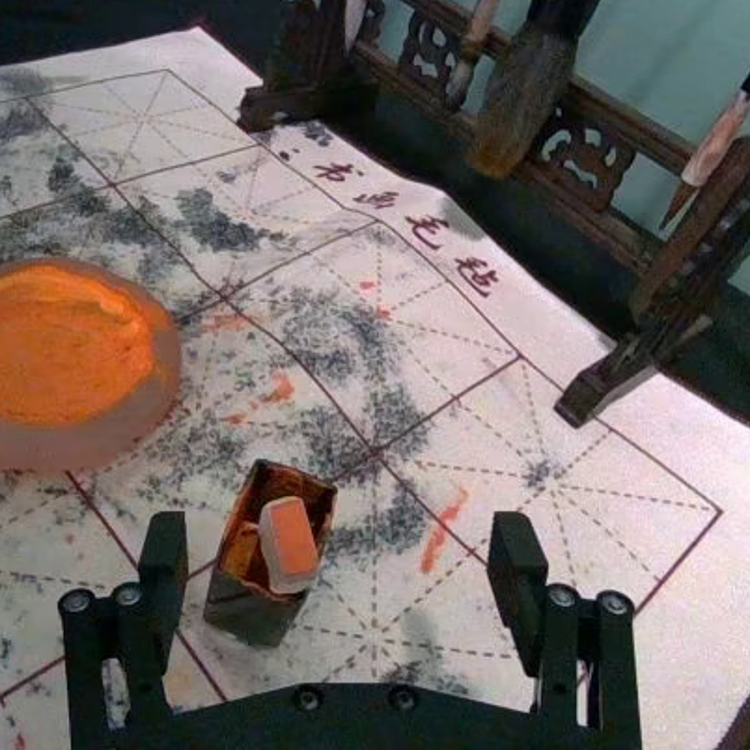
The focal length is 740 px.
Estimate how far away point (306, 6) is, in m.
0.408
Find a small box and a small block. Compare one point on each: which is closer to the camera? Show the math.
Small box: at (249, 611), depth ≈ 20.6 cm
Small block: at (286, 534), depth ≈ 18.1 cm
Comparison: 18.1 < 20.6
Closer to the camera: small block
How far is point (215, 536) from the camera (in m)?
0.244
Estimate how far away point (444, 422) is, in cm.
30.0
